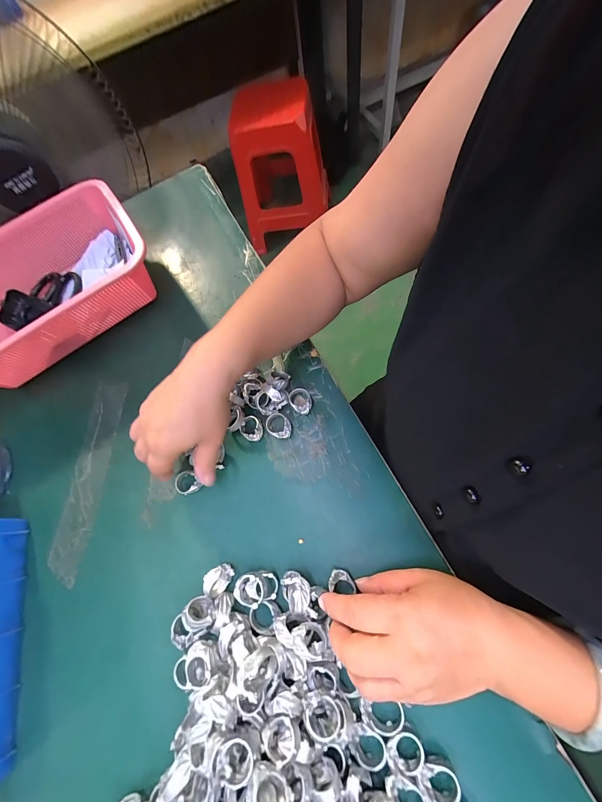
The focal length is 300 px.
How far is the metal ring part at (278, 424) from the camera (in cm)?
32.7
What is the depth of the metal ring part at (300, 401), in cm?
33.3
